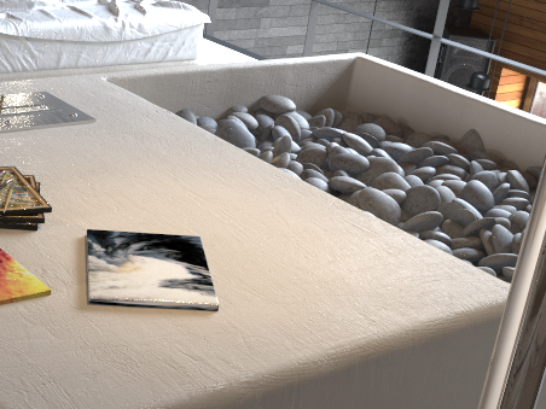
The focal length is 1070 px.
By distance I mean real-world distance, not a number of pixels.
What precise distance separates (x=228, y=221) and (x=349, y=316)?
511mm

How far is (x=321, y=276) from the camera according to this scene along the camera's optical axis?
2.37 metres

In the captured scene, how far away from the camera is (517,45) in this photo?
1086cm

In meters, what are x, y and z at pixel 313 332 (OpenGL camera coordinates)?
(0.08, -0.25, -2.12)

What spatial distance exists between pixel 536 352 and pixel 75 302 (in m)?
1.72

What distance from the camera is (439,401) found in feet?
7.63

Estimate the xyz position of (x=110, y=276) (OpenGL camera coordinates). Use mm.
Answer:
(-334, -149, -2183)

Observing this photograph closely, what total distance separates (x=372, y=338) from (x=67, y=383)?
65 centimetres

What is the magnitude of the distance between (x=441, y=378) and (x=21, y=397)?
37.6 inches

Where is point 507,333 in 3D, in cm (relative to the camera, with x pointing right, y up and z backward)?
(10, -5, -45)

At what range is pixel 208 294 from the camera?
2.17m

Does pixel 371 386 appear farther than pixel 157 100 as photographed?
No

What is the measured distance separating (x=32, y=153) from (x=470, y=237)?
50.9 inches

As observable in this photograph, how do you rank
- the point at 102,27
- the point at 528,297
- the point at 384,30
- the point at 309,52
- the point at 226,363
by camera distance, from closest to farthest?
the point at 528,297 < the point at 226,363 < the point at 102,27 < the point at 309,52 < the point at 384,30

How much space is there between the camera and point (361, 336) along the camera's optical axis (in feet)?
7.01

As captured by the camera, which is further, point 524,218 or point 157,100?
point 157,100

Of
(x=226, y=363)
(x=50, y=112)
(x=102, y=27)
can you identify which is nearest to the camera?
(x=226, y=363)

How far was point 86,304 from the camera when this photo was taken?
2084mm

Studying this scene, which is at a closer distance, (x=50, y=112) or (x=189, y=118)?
(x=50, y=112)

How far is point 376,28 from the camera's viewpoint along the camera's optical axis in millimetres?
10333

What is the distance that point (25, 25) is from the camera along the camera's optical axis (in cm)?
404

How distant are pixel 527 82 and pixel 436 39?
5.89 metres

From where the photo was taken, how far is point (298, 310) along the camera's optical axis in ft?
7.22
